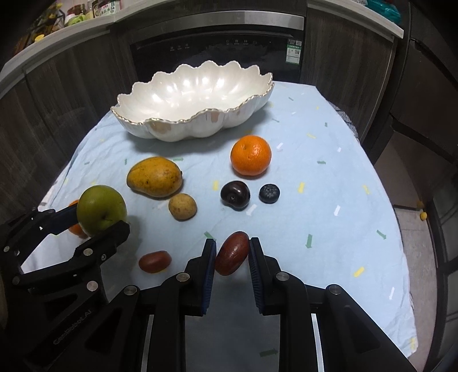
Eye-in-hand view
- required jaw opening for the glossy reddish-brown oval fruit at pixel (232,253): 0.017 m
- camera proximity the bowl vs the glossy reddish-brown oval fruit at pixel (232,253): The glossy reddish-brown oval fruit
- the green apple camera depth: 0.109 m
